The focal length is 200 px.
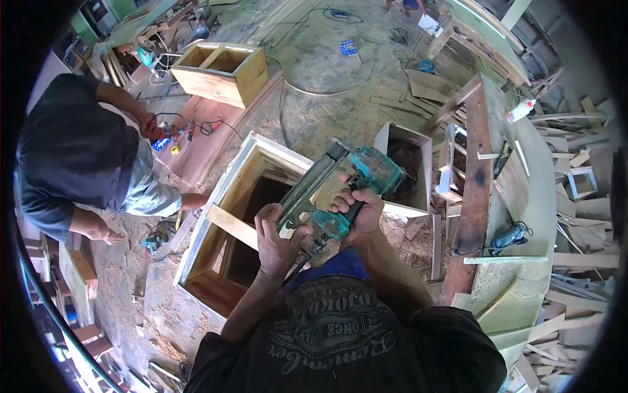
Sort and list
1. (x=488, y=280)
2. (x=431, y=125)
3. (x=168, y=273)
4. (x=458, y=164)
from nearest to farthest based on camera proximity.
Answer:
(x=488, y=280) < (x=458, y=164) < (x=168, y=273) < (x=431, y=125)

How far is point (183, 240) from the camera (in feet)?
3.95

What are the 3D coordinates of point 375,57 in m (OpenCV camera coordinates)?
(0.578, -1.501, 1.680)

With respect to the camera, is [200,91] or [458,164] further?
[200,91]

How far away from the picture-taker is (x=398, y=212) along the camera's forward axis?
1.33 metres

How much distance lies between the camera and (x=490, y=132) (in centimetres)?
75.4

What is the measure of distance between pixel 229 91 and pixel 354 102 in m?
1.02

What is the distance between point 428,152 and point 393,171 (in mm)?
1144

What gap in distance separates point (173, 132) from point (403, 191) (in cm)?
188.4

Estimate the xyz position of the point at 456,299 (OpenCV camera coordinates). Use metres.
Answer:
(0.538, 0.400, 0.591)

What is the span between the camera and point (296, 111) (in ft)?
4.91

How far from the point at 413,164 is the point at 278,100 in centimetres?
122.4

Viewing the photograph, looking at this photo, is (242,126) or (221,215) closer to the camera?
(221,215)

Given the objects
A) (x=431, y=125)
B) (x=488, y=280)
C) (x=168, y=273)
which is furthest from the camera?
(x=431, y=125)

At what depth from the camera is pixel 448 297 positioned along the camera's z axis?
752 mm

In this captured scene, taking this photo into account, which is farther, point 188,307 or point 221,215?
point 188,307

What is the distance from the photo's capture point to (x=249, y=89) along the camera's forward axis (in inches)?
49.00

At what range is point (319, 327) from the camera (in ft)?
0.90

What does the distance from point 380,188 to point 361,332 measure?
26.4cm

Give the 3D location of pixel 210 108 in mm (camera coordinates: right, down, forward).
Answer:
(-890, -723, 1310)

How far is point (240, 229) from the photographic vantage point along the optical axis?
2.159ft

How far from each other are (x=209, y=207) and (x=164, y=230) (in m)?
1.13

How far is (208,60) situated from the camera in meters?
0.97
